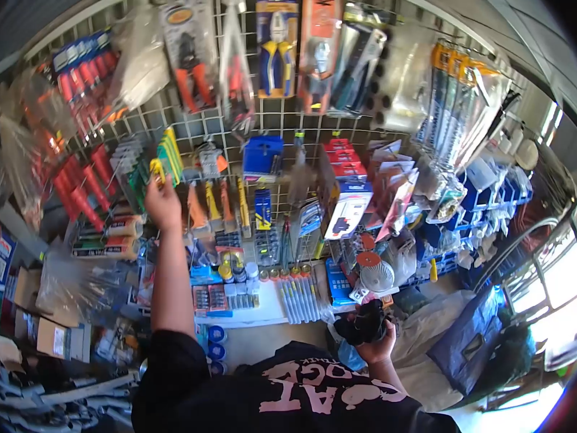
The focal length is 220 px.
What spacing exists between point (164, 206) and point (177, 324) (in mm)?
249

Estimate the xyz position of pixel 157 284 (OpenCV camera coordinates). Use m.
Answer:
(-0.274, 0.148, 0.395)

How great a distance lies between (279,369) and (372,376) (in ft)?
0.87

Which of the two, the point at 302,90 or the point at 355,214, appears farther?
the point at 355,214

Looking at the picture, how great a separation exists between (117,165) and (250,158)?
0.36m

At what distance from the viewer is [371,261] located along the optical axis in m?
0.92

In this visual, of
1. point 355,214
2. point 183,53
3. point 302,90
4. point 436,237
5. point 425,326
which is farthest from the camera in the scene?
point 425,326

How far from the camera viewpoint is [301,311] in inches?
46.53

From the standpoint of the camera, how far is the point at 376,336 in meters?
0.45

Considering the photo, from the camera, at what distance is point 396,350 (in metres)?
1.16

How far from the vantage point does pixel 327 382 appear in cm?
30.3

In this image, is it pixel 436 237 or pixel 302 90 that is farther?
pixel 436 237

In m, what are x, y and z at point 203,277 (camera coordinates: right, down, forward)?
(-0.445, 0.325, 1.084)

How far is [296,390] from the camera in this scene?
260 mm

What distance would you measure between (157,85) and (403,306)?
5.806 feet

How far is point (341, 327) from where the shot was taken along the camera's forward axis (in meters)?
0.51

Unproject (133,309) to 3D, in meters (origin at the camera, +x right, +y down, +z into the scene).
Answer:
(-0.815, 0.511, 0.899)

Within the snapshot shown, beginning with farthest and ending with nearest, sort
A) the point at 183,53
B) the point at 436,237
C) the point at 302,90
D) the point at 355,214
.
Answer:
the point at 436,237
the point at 355,214
the point at 302,90
the point at 183,53

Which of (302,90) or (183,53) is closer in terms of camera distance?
(183,53)

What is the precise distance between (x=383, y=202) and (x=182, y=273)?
1.840ft

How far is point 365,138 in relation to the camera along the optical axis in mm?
649

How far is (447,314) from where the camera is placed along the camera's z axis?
1.10m

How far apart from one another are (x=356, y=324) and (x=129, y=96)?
0.68 meters
